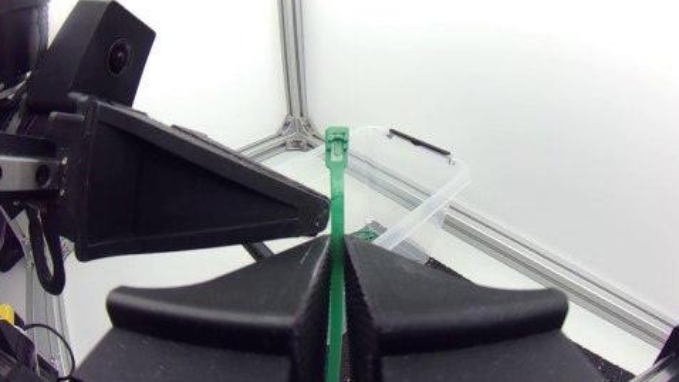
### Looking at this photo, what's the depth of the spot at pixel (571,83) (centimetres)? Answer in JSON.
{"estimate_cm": 33.6}

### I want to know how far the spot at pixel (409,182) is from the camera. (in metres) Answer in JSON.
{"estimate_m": 0.498}

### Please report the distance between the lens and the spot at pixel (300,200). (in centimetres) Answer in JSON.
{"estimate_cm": 12.1}

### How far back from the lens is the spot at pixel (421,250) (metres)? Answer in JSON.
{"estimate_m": 0.458}

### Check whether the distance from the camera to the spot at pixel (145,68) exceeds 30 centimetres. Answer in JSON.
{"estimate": true}

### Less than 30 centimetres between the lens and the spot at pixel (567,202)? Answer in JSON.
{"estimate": false}

